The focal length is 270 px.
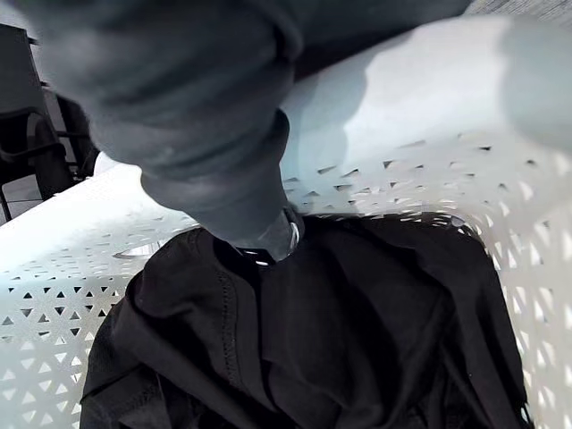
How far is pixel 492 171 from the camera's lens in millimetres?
79

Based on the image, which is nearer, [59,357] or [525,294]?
[525,294]

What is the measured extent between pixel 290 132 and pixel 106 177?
0.058m

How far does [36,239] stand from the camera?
0.353 ft

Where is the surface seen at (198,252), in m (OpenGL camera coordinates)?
(-0.039, -0.014, -0.131)

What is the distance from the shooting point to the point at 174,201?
61 millimetres

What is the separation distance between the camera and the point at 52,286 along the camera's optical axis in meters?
0.180

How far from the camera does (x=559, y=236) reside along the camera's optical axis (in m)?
0.077

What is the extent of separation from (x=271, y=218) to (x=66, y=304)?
0.627 feet

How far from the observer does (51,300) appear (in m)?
0.180

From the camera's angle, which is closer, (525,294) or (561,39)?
(561,39)

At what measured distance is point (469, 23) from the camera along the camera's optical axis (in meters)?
0.047

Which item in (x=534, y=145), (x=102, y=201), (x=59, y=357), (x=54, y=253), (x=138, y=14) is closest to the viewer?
(x=138, y=14)

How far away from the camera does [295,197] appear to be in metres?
0.094

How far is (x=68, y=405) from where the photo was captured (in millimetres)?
181

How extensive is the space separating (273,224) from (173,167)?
0.118 feet

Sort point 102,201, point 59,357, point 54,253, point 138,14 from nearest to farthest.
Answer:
point 138,14 → point 102,201 → point 54,253 → point 59,357

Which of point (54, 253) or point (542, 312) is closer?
point (542, 312)

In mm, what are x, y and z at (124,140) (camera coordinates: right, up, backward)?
(-28, 15, -49)

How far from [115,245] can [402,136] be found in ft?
0.422

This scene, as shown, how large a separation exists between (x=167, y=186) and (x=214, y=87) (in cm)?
2.4

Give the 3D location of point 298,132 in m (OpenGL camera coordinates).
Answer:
(0.005, 0.022, -0.065)

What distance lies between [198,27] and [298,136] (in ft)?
0.109
